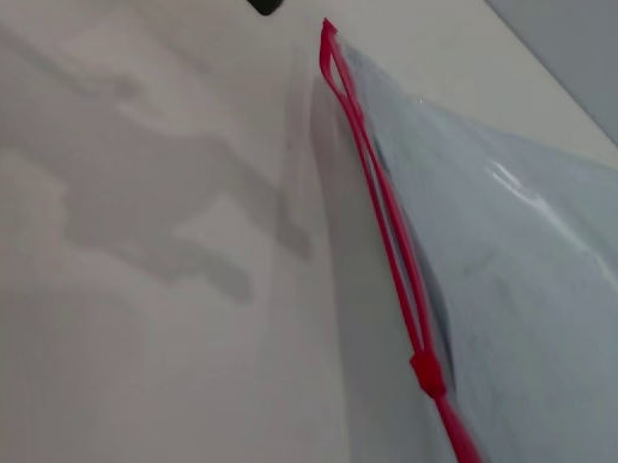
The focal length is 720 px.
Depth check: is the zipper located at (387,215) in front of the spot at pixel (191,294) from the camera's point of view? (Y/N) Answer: N
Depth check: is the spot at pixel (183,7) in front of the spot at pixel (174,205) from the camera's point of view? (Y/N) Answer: N
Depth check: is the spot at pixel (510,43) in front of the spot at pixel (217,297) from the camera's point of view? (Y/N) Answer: N
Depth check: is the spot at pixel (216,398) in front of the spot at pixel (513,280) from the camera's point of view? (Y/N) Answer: Y
